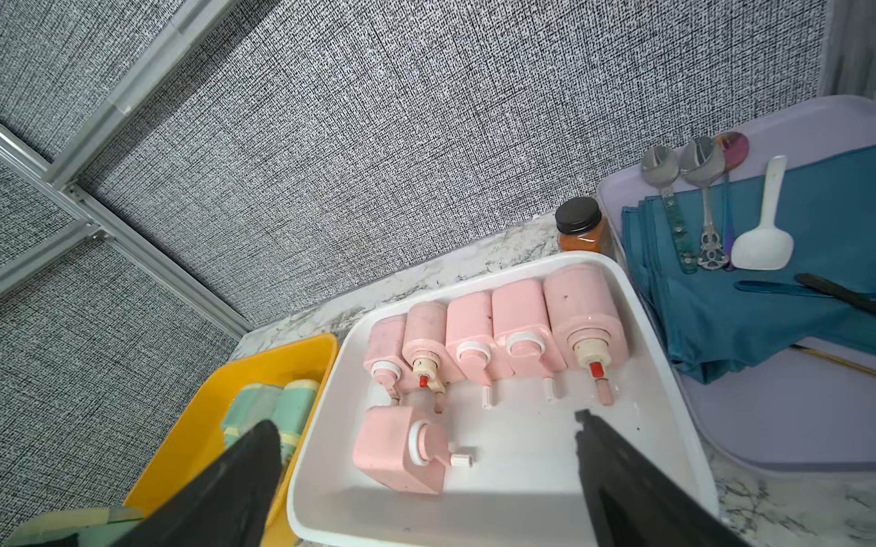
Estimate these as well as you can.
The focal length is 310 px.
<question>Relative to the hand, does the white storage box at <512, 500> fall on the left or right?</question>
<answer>My answer: right.</answer>
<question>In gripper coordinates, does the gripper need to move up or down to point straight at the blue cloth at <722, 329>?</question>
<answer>It's down in the gripper's frame.</answer>
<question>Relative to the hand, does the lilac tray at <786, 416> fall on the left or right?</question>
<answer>My answer: right.</answer>
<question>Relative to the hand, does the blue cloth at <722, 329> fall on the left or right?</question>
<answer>My answer: right.</answer>
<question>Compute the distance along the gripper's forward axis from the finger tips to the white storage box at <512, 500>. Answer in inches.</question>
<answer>Close to 3.7 in.</answer>
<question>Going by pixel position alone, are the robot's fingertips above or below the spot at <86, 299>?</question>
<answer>In the camera image, the robot's fingertips are below the spot at <86, 299>.</answer>
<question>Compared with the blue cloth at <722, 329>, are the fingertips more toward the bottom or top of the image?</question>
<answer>The fingertips are nearer the bottom of the image than the blue cloth at <722, 329>.</answer>
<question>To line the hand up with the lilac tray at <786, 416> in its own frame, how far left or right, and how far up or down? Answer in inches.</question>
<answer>Go 10.1 in right and 4.0 in down.</answer>
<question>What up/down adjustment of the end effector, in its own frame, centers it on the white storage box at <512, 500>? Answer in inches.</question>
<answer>It's 8.2 in down.</answer>
